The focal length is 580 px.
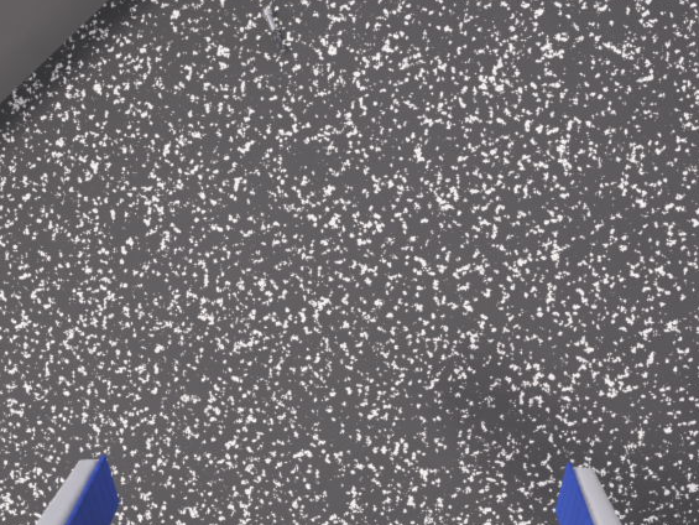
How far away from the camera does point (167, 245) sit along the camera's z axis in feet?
0.958

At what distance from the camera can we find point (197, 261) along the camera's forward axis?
290 millimetres

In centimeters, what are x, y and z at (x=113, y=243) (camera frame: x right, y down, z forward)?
(-11.8, -1.0, 29.6)

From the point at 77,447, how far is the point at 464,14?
0.942 feet

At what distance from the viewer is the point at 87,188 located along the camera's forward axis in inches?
11.69

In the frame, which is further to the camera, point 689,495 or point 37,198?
point 37,198

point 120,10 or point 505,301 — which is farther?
point 120,10

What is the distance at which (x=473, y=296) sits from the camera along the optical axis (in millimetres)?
272

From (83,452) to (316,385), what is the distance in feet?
0.418

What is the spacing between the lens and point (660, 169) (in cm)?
25.8

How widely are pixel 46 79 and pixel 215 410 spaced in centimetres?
18.6

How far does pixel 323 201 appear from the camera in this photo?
0.919 ft

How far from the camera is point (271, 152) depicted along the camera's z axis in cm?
28.3

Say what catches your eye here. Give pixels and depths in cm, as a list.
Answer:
- bolt [274,29]: 27.6 cm

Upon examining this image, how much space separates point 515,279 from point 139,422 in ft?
0.656

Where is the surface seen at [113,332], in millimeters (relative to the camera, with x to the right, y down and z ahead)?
(-119, 35, 298)

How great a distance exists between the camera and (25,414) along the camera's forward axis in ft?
1.007
